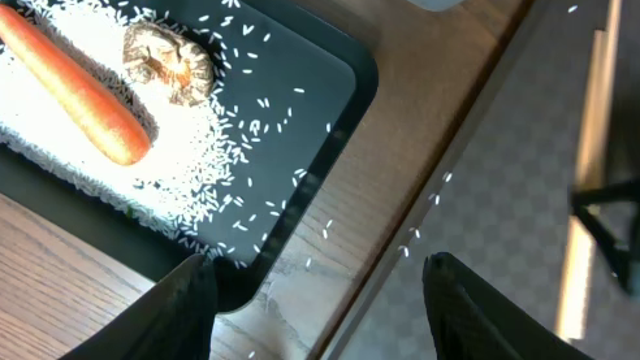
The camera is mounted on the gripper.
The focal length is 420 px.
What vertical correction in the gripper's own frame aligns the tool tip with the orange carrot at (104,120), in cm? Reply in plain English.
The TCP, moving up or down in the gripper's own frame to center on the orange carrot at (104,120), needs to go 3.9 cm down.
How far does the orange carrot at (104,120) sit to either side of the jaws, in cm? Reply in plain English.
Compared with the fingertips, the orange carrot at (104,120) sits off to the side by 13.3 cm to the left.
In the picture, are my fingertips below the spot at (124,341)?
No.
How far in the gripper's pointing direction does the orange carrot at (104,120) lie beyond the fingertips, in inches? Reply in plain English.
Projected onto the approach axis, the distance from the fingertips to the orange carrot at (104,120) comes to 6.5 in.
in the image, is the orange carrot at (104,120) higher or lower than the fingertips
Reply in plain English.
The orange carrot at (104,120) is higher in the image.
